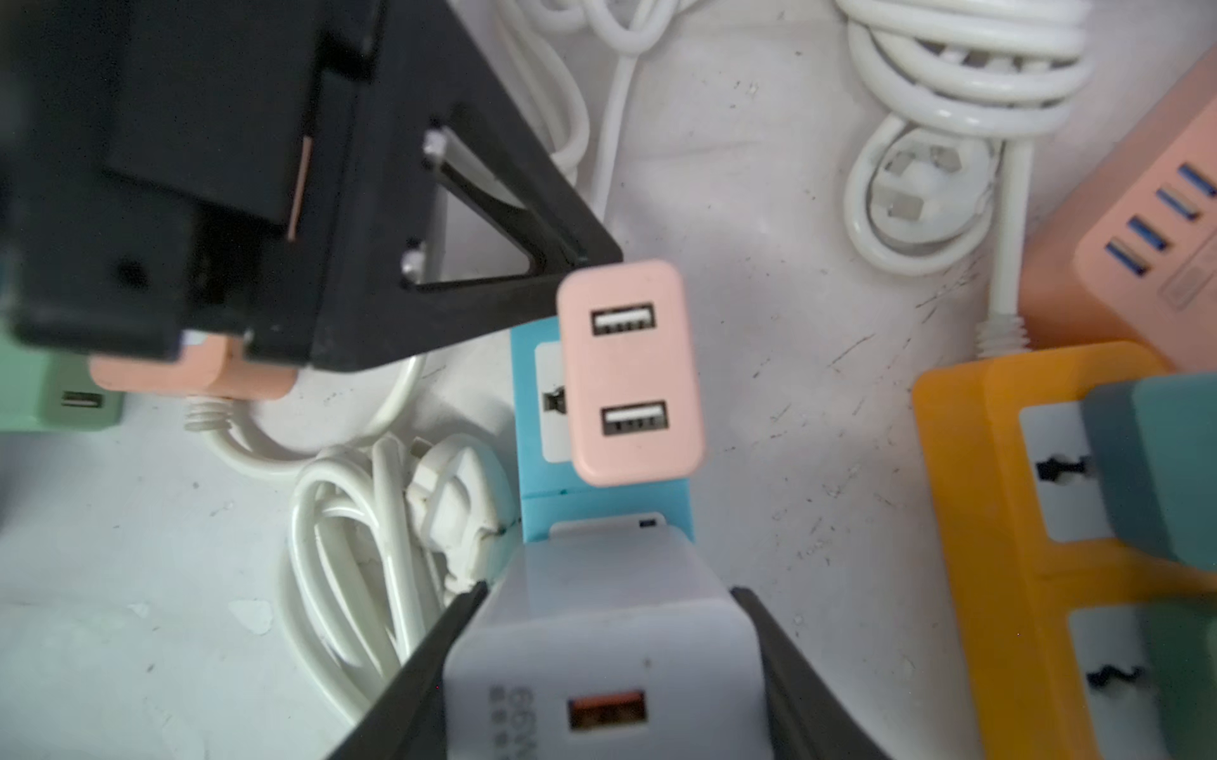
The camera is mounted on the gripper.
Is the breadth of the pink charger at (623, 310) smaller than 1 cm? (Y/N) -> N.
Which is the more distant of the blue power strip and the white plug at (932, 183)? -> The white plug.
